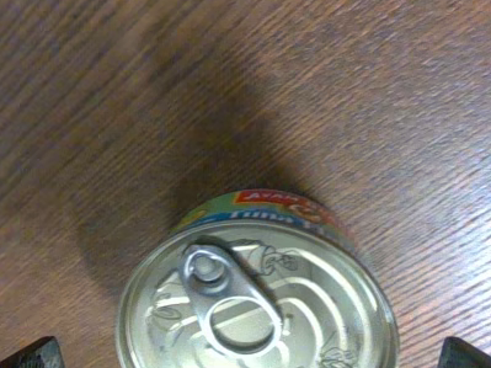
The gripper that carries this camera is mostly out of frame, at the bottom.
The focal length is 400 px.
Guess how far the can is from the lens.
A: 2 centimetres
B: 5 centimetres
C: 10 centimetres
D: 21 centimetres

C

